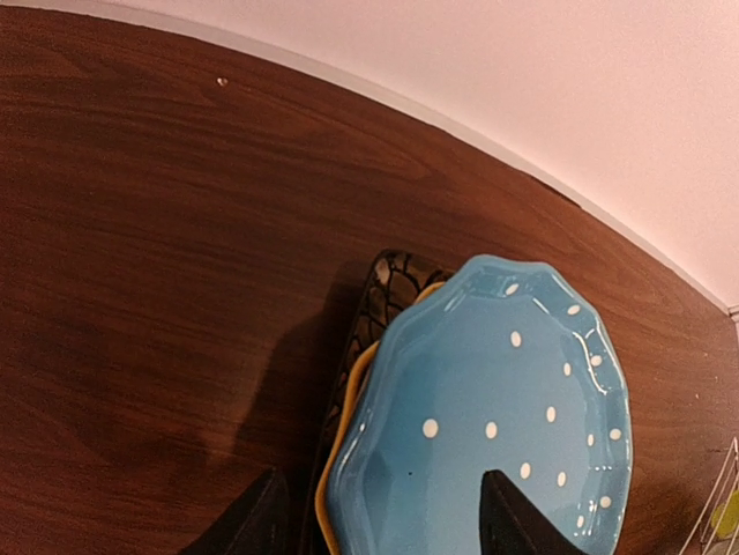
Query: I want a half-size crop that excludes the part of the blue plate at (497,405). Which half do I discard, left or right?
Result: right
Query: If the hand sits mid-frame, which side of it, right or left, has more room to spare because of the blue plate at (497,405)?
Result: left
